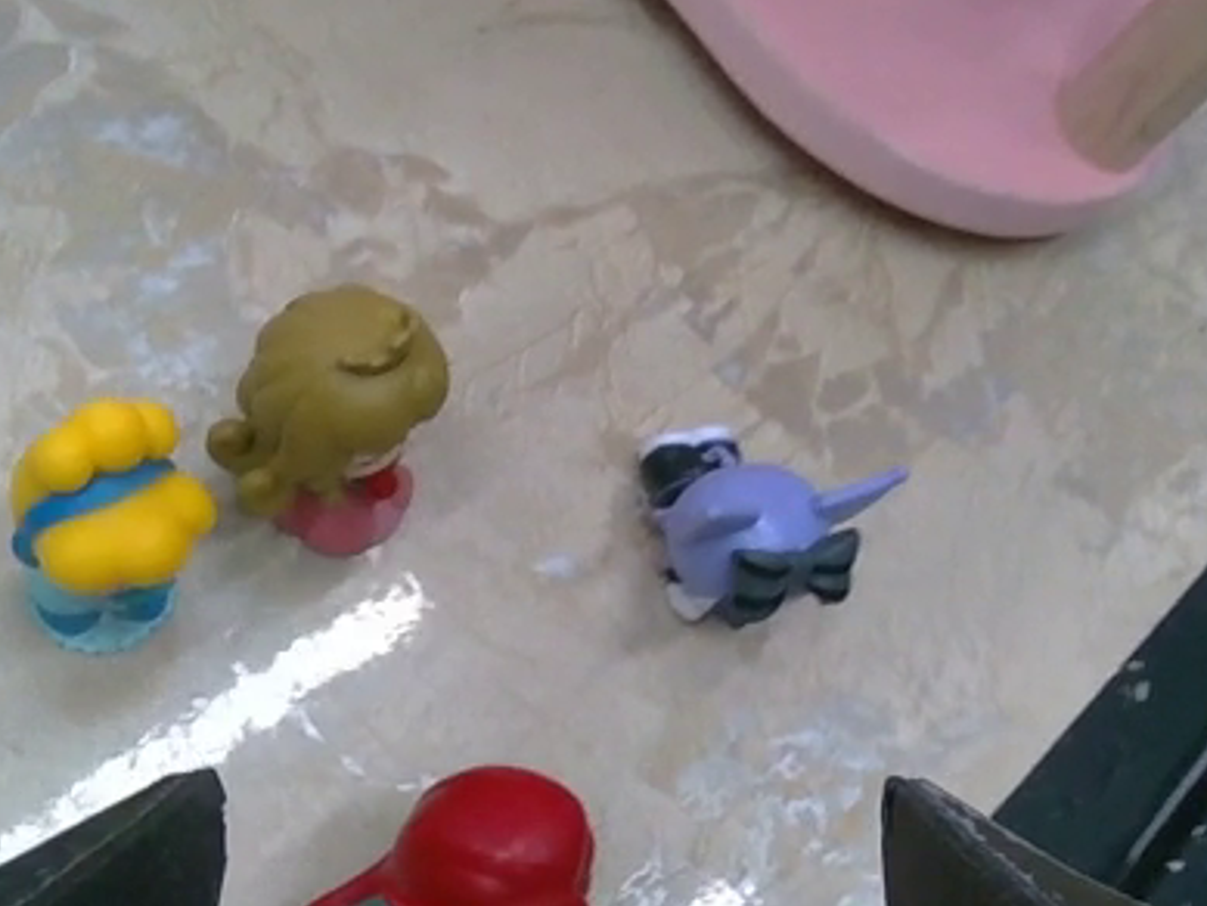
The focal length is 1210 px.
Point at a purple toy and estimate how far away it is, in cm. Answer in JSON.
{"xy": [752, 532], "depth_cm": 24.5}
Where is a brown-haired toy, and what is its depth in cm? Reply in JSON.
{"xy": [352, 370], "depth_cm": 20.7}
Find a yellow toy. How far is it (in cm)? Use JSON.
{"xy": [110, 522], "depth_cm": 18.6}
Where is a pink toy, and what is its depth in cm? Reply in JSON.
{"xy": [951, 26], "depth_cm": 34.3}
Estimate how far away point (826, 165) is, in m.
0.345
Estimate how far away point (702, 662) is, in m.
0.271
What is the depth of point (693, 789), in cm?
25.9
